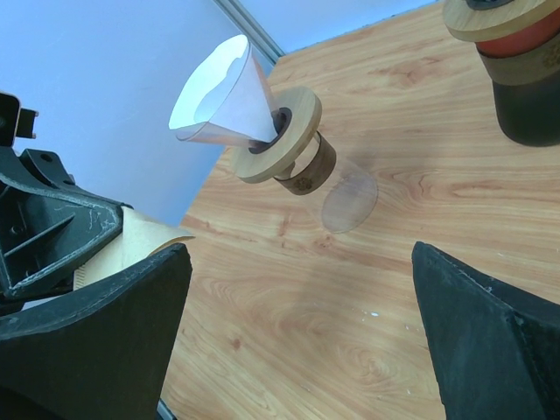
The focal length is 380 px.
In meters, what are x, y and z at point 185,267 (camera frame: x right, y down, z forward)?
(-0.036, 0.022, 0.146)

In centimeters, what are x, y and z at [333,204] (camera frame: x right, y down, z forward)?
(6.4, -0.7, 44.3)

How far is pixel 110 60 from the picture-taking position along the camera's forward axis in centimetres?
72.6

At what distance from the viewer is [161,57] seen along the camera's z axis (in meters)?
0.779

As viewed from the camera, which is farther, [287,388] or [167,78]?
[167,78]

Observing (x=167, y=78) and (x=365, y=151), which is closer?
(x=365, y=151)

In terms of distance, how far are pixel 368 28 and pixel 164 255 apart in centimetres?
68.1

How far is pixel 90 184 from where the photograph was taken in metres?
0.721

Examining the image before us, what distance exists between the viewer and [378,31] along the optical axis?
0.647m

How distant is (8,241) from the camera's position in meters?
0.228

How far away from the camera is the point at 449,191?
0.380m

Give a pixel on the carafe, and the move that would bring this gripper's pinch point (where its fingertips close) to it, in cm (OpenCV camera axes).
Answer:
[547,87], offset (21.6, -11.7, 14.2)

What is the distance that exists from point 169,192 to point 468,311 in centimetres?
77.0

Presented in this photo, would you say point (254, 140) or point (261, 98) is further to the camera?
point (254, 140)

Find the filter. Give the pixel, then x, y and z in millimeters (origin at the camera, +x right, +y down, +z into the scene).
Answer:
[134,241], at (-73, 16, 194)

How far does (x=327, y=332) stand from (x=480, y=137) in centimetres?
26.3

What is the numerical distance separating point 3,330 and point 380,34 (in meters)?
0.694

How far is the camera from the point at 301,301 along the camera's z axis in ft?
1.451

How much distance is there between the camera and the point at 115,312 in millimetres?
94
